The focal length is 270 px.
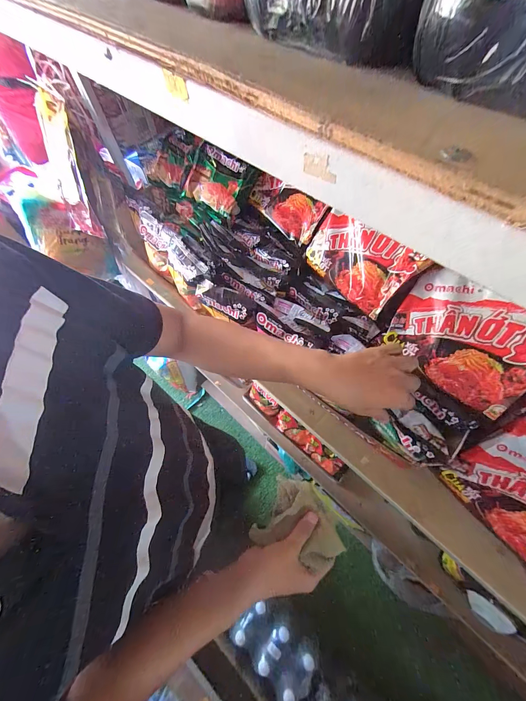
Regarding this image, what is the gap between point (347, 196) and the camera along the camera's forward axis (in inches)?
5.43

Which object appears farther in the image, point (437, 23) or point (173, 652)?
point (173, 652)

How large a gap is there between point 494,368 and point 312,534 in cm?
31.7

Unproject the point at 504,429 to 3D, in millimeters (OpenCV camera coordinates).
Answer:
(310, 102, 348)

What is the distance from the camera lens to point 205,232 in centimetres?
53.3

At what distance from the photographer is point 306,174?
14.7 cm

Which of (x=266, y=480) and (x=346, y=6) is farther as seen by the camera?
(x=266, y=480)

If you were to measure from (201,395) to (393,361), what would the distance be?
1.223 meters

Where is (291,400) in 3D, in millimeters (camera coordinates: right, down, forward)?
(52, 92, 501)

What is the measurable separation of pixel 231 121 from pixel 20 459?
0.801ft

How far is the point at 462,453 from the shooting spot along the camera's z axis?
1.260 ft

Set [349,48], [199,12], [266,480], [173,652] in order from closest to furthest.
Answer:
[349,48]
[199,12]
[173,652]
[266,480]

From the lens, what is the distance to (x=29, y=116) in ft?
3.318

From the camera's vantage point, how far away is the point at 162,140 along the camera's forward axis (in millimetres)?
585

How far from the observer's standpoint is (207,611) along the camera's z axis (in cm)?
32.6

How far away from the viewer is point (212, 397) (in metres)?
1.414

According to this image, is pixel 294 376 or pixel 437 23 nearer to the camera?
pixel 437 23

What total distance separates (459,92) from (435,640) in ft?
4.417

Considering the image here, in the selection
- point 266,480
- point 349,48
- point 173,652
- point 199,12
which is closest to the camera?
point 349,48

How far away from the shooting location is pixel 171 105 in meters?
0.182

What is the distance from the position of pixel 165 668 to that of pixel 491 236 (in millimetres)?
473

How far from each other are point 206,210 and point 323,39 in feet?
1.506

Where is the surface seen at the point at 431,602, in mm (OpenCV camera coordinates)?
(562, 845, 907)
